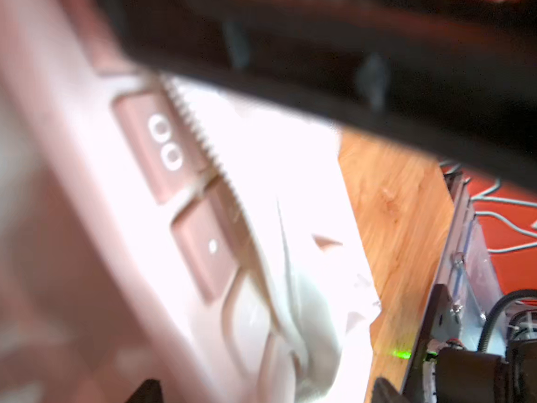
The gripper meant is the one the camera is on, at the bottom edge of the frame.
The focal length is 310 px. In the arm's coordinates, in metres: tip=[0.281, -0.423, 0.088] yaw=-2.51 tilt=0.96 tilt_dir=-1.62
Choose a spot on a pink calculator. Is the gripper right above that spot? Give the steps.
Pink calculator: pixel (167, 150)
Going straight down, the gripper lands at: (159, 362)
Gap right in the picture: about -0.045 m (measured in the arm's xy plane; from this camera angle, the point appears right of the landing spot)
Gap up in the picture: about 0.054 m
Picture right, in the arm's axes = (cos(yaw), sin(yaw)) = (cos(-2.51), sin(-2.51)) = (-0.807, -0.590)
Picture up, in the arm's axes = (-sin(yaw), cos(yaw)) = (0.590, -0.807)
Move = gap right * picture right + gap up * picture up = -0.045 * (-0.807, -0.590) + 0.054 * (0.590, -0.807) = (0.068, -0.017) m
Goal = tip + move = (0.281, -0.423) + (0.068, -0.017) = (0.349, -0.440) m
Length of the move = sqrt(0.068^2 + (-0.017)^2) = 0.070 m
Lined up (within 0.02 m)? 0.070 >= 0.02, so no
